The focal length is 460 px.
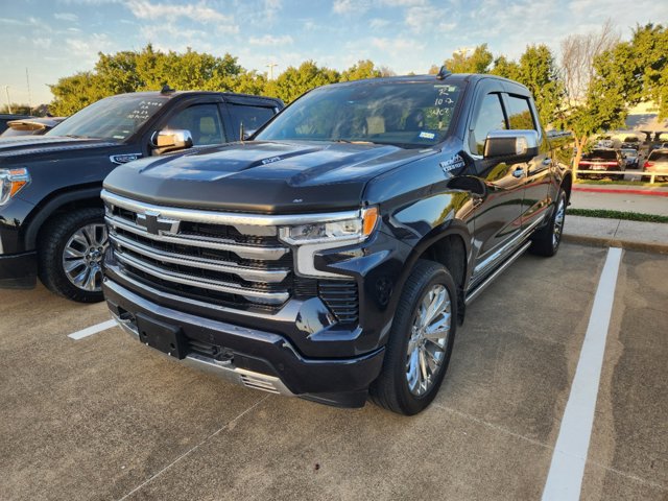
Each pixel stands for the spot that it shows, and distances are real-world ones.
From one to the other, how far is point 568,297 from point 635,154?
33619 millimetres

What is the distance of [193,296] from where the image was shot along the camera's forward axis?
2209mm

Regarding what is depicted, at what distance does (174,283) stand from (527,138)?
2.33 meters

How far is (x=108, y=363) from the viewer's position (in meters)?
3.16

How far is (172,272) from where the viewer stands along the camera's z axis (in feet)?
7.36

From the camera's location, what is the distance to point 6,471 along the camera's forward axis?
2.20 meters

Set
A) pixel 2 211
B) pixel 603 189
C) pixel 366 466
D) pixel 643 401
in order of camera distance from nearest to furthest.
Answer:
pixel 366 466 → pixel 643 401 → pixel 2 211 → pixel 603 189

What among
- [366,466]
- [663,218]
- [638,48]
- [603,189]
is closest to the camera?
[366,466]

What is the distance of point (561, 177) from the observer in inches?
213

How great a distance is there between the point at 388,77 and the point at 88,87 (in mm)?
53857

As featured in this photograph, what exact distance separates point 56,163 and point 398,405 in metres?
3.34

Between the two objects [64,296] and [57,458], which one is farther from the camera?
[64,296]

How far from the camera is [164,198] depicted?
2.14m

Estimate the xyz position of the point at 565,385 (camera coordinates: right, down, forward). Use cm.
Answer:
(145, 85, 289)

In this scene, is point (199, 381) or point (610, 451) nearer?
point (610, 451)

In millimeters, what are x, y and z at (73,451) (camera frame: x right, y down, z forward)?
(-1320, 1018, 2326)

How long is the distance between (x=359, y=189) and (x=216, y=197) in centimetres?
62

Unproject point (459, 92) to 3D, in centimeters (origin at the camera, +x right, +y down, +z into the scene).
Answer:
(86, -108, 313)

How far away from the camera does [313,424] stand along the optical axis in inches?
99.7

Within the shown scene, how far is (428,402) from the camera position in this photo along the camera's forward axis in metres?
2.63

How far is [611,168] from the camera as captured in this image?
21266mm

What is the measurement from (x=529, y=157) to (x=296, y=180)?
2414 millimetres

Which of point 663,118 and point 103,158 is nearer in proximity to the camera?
point 103,158
